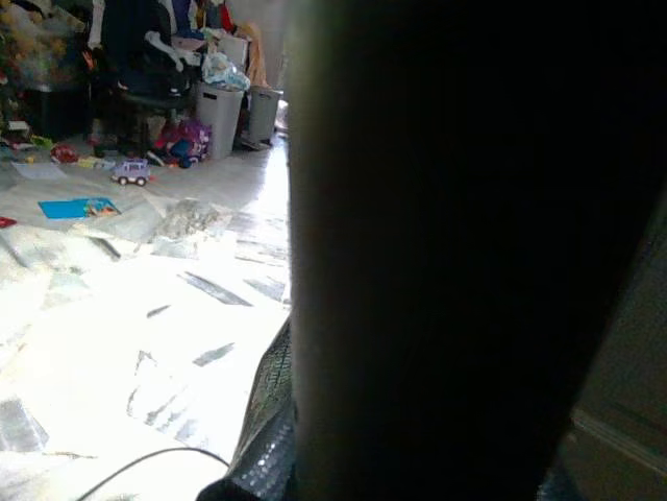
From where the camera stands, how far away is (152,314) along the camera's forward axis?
1315 millimetres

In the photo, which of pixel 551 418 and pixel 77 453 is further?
pixel 77 453

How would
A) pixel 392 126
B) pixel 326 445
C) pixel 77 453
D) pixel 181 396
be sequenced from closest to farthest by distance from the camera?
pixel 392 126 < pixel 326 445 < pixel 77 453 < pixel 181 396

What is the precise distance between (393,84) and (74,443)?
1.09 m

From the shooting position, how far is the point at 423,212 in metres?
0.07

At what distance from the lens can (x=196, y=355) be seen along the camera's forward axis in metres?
1.19

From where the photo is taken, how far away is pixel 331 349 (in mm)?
75

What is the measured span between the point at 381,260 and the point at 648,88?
45mm

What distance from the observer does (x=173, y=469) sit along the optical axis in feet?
2.90

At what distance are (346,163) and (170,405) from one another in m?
1.11

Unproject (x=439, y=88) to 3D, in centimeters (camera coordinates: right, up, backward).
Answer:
(1.5, 2.3, -6.3)

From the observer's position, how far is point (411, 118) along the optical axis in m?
0.06

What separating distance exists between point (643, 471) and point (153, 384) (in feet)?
3.34

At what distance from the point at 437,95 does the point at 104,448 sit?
1071 millimetres

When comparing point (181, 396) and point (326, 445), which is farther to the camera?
point (181, 396)

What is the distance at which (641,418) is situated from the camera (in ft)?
1.22

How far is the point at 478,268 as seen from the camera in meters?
0.07

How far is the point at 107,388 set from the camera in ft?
3.38

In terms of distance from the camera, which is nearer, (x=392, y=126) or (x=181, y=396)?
(x=392, y=126)

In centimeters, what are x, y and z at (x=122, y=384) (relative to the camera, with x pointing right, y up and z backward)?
(-52.6, -34.4, -105.2)

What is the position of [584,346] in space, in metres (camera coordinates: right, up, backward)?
(0.041, -0.016, -0.070)

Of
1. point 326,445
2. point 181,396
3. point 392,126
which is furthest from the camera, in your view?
point 181,396
